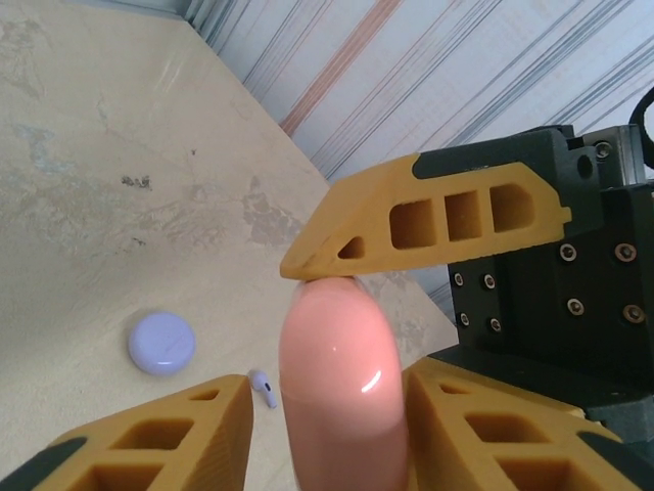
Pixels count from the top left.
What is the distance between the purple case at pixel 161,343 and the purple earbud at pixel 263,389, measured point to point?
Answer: 10.1 centimeters
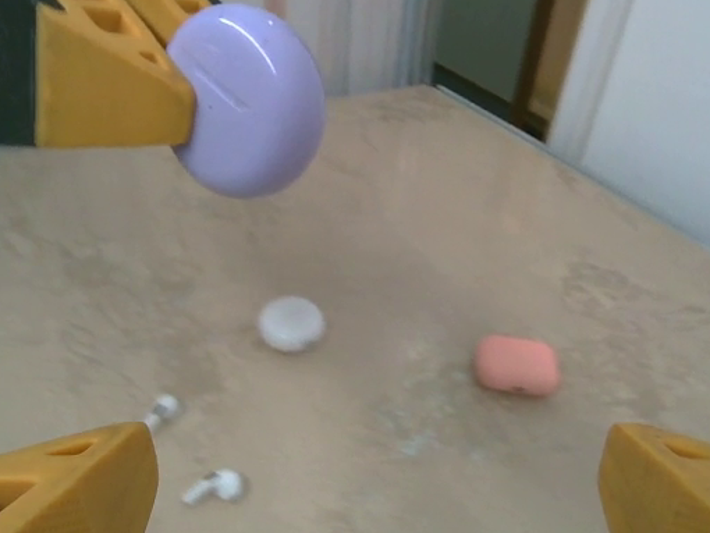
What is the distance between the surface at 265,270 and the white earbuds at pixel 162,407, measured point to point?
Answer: 16.4 centimeters
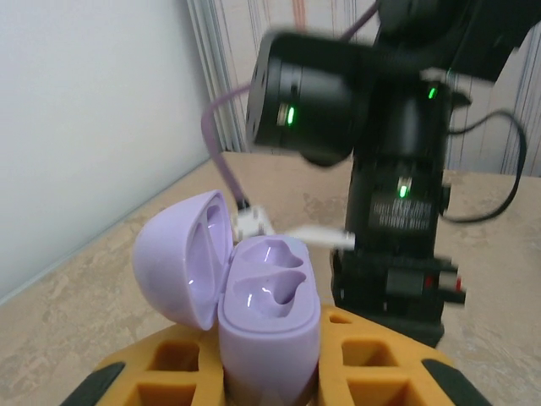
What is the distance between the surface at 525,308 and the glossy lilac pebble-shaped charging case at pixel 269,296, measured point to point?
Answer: 40.9 centimeters
